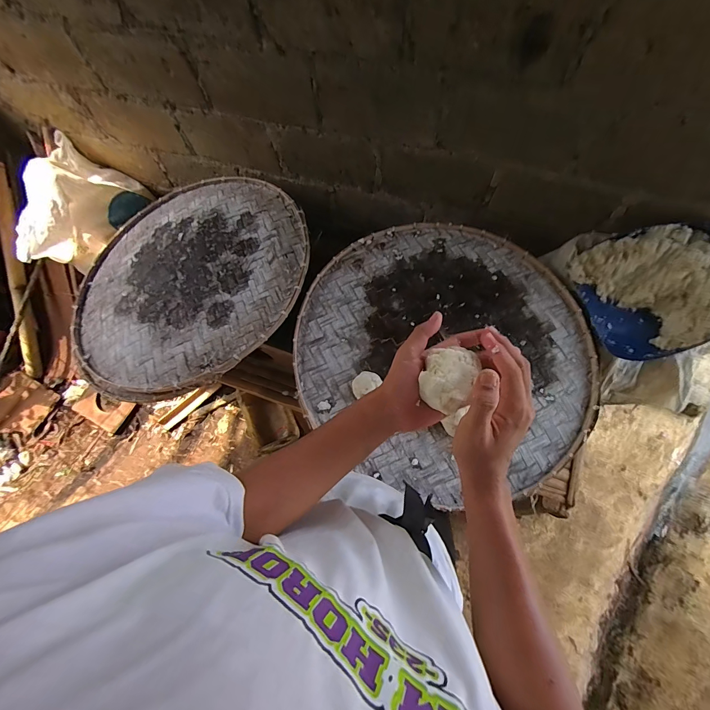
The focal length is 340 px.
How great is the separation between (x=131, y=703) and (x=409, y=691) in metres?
0.145

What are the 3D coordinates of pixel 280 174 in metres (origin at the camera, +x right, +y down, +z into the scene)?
(-0.239, -0.581, 1.080)

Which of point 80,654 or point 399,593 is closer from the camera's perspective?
point 80,654

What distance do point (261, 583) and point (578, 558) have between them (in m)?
1.494

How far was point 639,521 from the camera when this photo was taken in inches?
53.13

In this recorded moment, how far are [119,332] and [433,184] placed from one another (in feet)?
3.169

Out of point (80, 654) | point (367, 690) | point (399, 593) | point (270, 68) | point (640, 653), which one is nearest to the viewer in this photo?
point (80, 654)

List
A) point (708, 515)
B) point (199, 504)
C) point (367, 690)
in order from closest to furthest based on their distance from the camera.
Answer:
1. point (367, 690)
2. point (199, 504)
3. point (708, 515)

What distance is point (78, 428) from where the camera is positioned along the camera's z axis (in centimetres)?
144.7

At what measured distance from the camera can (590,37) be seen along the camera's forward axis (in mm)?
584

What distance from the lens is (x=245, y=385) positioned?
1.092 meters

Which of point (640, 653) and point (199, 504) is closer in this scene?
point (199, 504)

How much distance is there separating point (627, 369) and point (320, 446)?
888mm

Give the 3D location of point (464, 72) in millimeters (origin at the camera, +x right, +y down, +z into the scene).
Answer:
(223, -575, 686)

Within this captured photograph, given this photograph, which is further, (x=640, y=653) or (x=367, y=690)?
(x=640, y=653)

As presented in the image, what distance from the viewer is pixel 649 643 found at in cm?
122.4

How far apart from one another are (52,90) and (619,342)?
171.0 centimetres

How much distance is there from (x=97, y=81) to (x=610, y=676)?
8.329ft

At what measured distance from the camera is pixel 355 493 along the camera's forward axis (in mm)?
527

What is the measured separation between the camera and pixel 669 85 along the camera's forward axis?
61.0 cm

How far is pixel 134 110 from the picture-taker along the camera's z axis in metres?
1.001

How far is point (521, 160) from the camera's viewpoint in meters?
0.817

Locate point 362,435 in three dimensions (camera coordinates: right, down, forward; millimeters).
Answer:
(9, 92, 388)
